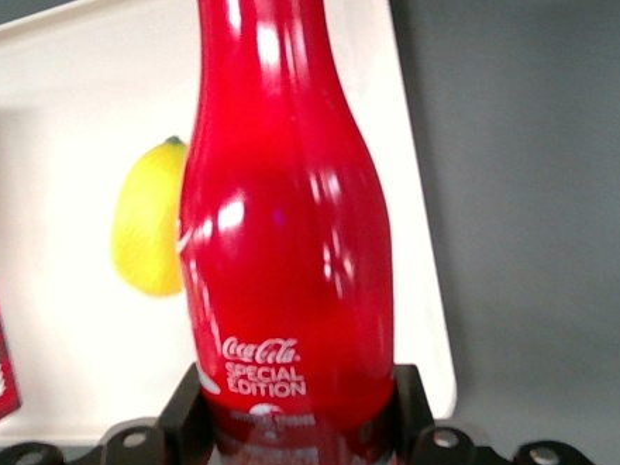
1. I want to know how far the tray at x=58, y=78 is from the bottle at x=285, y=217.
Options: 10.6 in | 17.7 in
10.6 in
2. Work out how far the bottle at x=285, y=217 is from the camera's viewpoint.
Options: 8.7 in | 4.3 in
4.3 in
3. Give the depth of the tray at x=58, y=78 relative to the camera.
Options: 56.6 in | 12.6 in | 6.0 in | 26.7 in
12.6 in
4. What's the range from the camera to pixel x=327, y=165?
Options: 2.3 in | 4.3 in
4.3 in
